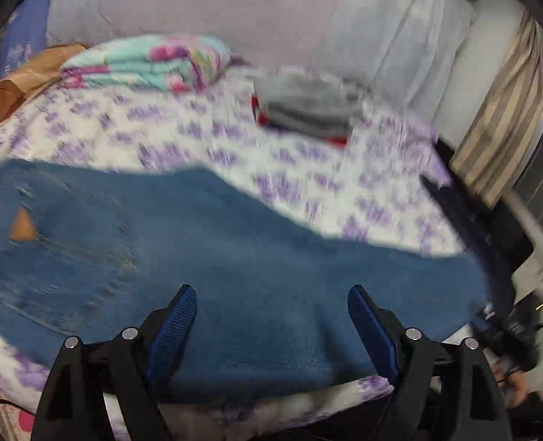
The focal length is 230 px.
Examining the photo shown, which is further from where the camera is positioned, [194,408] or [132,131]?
[132,131]

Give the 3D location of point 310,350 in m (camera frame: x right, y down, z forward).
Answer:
(0.024, 0.077, 0.117)

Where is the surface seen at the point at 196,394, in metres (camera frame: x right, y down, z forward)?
(-0.038, 0.089, 0.085)

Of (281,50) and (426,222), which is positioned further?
(281,50)

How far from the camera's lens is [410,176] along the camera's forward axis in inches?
22.03

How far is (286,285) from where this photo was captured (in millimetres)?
145

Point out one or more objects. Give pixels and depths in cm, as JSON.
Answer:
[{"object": "bed", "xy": [310, 165], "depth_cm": 35.7}]

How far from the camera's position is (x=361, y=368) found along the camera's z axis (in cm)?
11.6

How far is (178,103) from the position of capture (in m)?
0.345

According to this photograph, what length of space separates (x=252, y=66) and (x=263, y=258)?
0.836m

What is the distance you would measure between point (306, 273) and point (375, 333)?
3.27 inches

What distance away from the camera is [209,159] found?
0.273m

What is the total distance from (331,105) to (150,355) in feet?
1.599

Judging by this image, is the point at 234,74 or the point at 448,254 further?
the point at 234,74

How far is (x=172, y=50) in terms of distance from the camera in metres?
0.354

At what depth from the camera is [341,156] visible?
0.434 metres

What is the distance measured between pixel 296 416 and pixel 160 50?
0.622m

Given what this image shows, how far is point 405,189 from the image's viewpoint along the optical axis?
1.504ft
